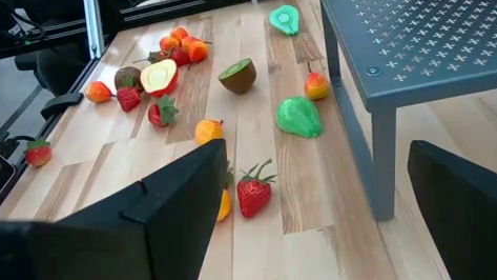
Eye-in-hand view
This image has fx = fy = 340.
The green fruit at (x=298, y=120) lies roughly twenty-seven centimetres from the fingertips.
